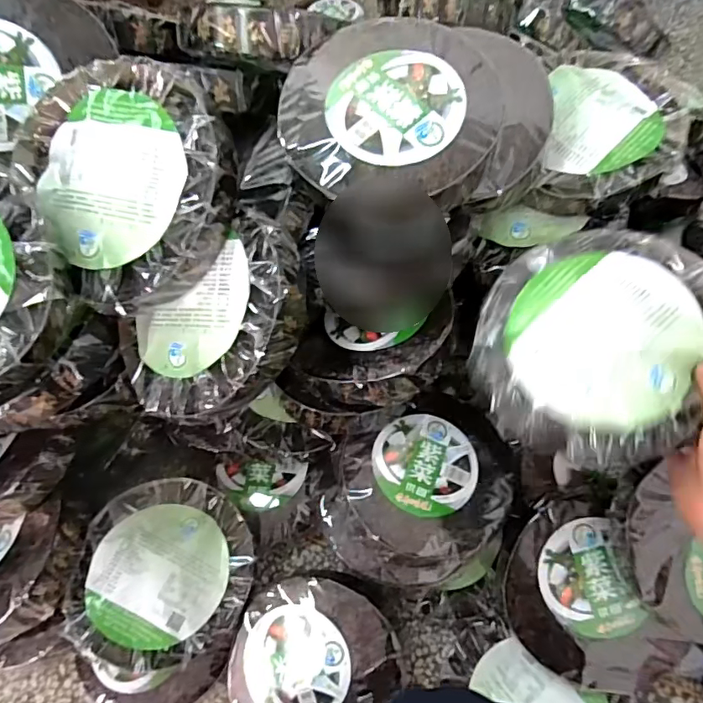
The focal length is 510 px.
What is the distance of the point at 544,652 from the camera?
54.1cm

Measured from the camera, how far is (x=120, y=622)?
55.4 centimetres

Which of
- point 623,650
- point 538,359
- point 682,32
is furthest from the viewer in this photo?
point 682,32

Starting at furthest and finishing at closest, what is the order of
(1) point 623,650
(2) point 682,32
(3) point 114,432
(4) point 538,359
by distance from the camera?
(2) point 682,32 → (3) point 114,432 → (1) point 623,650 → (4) point 538,359

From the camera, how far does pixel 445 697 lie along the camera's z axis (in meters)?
0.26

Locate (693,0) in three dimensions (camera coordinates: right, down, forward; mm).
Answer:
(765, -785, 1153)

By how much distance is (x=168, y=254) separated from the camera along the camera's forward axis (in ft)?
1.42

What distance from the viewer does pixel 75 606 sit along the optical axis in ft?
1.85

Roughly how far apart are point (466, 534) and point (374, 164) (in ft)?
1.28

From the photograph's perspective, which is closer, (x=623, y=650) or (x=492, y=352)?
(x=492, y=352)

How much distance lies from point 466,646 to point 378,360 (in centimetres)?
35.6

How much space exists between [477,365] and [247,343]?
199mm

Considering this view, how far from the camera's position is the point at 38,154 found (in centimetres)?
48.5

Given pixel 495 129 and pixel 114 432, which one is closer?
pixel 495 129

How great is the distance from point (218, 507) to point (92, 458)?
0.18 meters

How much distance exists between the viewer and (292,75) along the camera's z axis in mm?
491

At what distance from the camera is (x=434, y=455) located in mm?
593

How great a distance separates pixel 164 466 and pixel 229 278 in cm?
41.4

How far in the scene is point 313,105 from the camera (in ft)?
1.54

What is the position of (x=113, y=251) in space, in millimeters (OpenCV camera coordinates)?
(-201, -84, 439)

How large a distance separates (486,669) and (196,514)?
38.2 cm

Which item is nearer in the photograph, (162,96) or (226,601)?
(162,96)

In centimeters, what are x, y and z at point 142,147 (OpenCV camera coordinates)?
(-17.3, -16.9, 43.2)
